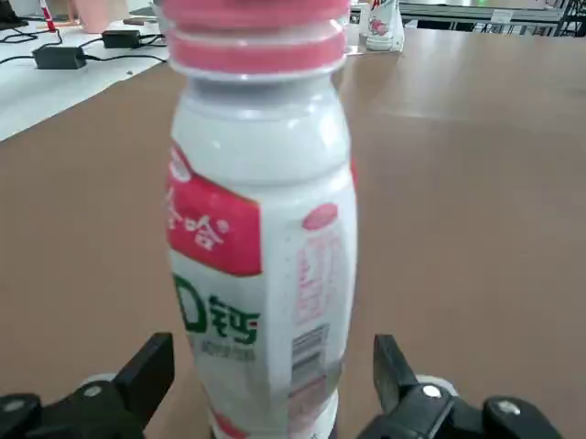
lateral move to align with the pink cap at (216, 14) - Left by 0.5 centimeters
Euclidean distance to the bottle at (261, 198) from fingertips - 9.4 centimeters
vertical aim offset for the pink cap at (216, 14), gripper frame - Up by 10.0 centimeters
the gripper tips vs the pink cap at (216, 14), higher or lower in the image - Lower
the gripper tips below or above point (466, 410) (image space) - Above
